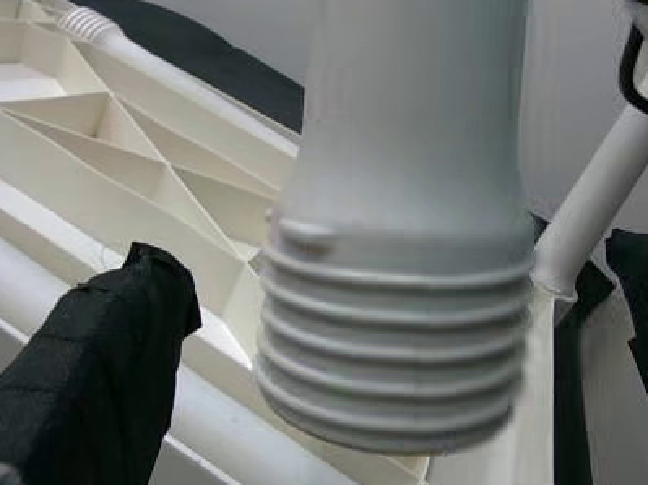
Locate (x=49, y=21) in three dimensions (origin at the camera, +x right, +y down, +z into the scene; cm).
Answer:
(-21.4, -17.3, 51.8)

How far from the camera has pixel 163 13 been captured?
83.4 cm

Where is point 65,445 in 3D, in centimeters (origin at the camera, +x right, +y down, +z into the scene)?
(-2.5, 2.0, 6.7)

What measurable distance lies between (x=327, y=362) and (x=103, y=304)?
0.103ft

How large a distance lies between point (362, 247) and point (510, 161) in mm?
27

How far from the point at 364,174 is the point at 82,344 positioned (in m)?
0.042

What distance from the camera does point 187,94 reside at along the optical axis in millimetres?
497

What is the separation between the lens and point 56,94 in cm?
46.9

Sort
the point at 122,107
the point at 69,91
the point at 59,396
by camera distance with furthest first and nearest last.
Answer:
the point at 69,91 > the point at 122,107 > the point at 59,396

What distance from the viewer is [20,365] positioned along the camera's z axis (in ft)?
0.233

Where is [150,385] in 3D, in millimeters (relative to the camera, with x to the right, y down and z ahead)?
(-22, 19, 89)

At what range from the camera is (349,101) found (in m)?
0.093

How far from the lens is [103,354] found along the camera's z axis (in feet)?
0.245

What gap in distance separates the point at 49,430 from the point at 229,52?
31.44 inches

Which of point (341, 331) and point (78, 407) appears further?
point (341, 331)

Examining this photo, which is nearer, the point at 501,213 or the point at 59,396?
the point at 59,396

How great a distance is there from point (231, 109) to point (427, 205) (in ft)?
1.394

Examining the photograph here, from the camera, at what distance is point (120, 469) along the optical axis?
0.262ft

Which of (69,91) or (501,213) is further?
(69,91)

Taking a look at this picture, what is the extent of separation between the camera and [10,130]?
0.318 metres

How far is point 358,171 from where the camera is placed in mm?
93

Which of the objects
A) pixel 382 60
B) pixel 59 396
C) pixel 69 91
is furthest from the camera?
pixel 69 91

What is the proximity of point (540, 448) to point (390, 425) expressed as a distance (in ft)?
0.805
